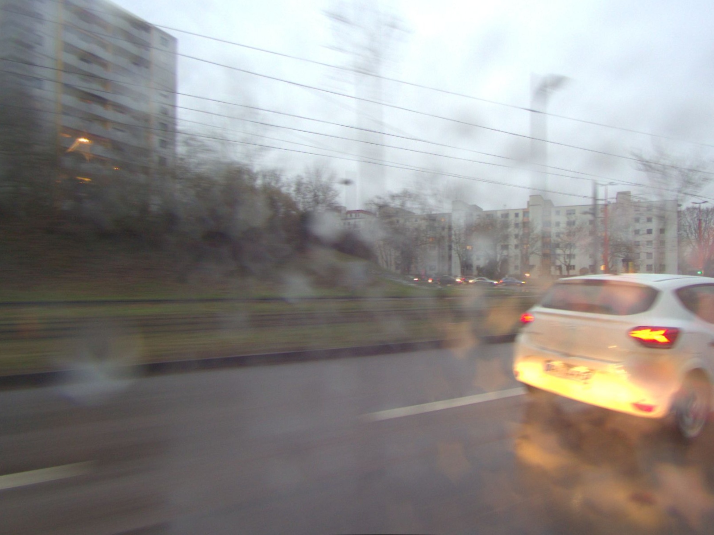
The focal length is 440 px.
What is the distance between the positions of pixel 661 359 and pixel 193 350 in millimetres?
6321

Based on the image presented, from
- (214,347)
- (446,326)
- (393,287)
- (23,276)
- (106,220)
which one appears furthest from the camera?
(393,287)

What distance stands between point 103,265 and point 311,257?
671 inches

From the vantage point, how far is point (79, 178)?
31.4 m

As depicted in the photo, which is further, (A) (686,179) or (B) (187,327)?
(A) (686,179)

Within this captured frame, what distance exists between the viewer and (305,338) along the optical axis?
327 inches

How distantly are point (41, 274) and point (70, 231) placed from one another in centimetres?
647

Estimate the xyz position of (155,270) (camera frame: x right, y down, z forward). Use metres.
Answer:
(-13.72, 0.22, 31.10)

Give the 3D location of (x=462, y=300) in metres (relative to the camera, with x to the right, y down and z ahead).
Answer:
(4.97, 1.48, 20.38)

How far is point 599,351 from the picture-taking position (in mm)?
3341

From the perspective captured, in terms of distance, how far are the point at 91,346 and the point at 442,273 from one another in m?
19.6

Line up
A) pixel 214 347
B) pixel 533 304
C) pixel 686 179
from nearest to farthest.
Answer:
pixel 533 304, pixel 214 347, pixel 686 179

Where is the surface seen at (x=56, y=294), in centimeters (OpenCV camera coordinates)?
(-1656, 142, 2556)

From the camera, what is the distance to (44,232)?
32.0 m

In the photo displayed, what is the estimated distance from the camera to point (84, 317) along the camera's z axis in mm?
12574

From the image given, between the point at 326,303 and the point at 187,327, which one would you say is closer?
the point at 187,327

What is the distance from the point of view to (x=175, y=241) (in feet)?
118

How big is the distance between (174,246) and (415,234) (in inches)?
1252

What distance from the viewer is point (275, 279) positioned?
34104 millimetres

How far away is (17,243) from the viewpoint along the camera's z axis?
30.0 meters

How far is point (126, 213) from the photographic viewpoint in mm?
34505

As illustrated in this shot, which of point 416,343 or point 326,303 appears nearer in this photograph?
point 416,343

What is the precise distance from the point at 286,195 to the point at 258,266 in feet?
54.9
